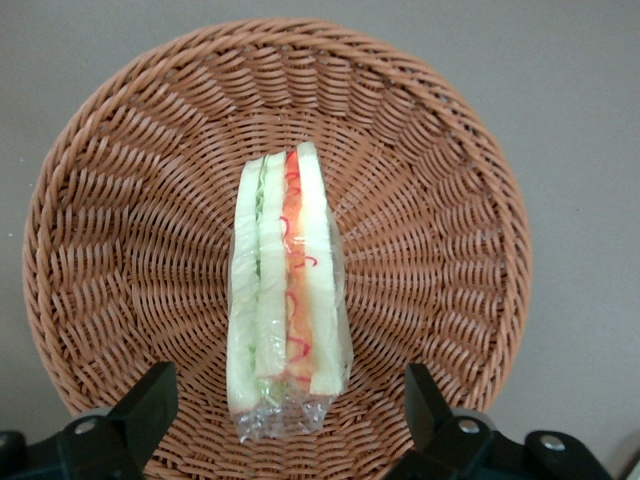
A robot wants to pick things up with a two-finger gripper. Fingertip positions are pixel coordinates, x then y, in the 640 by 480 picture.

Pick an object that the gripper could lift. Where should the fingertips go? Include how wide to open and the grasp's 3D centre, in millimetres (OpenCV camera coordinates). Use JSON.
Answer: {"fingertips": [[213, 299], [358, 279]], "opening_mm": 68, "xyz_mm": [-17, 20, 180]}

